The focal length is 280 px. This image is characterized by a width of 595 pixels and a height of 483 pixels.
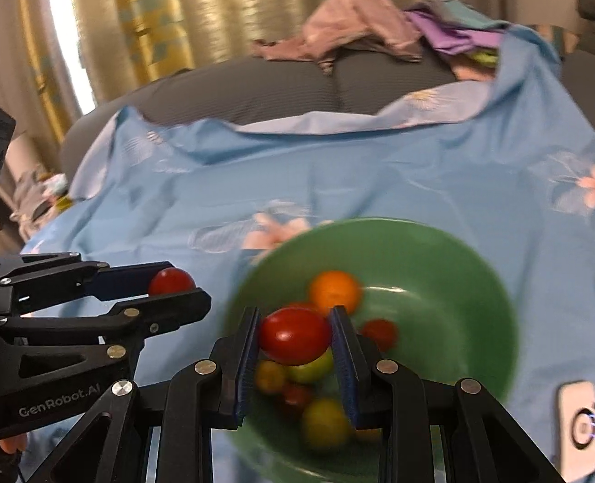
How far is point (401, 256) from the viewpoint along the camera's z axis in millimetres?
241

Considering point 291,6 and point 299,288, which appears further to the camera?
point 291,6

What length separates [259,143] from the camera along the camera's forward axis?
0.55 m

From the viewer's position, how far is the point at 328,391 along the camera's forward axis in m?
0.20

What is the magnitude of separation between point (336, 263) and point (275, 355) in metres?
0.16

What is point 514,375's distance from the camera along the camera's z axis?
11.3 centimetres

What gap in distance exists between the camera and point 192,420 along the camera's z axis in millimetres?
56

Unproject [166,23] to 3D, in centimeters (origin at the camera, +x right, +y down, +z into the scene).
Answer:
(-46.9, -78.6, 70.6)

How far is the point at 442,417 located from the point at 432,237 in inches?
7.16

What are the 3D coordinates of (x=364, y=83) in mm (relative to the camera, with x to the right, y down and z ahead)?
(137, -323, 502)

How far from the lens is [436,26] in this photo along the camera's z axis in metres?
0.42

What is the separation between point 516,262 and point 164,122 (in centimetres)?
66.4

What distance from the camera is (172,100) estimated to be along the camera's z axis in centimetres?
52.4

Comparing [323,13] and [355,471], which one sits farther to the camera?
[323,13]

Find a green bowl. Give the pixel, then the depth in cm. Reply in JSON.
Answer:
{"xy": [447, 266], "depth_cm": 21.3}

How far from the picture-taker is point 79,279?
0.12m

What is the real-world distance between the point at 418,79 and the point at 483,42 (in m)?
0.17

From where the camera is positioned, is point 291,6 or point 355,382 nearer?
point 355,382
